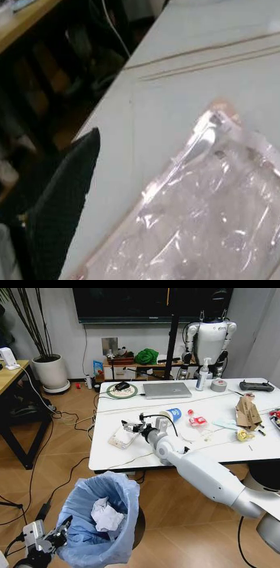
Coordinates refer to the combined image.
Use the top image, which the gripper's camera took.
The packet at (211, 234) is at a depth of 6 inches.
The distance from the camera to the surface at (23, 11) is 46 inches.
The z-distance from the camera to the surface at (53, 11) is 45 inches.
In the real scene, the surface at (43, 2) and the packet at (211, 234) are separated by 46 inches, point to point.
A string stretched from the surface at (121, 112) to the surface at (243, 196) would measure 7 inches.
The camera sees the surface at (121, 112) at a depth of 12 inches.
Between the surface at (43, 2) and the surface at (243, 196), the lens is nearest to the surface at (243, 196).
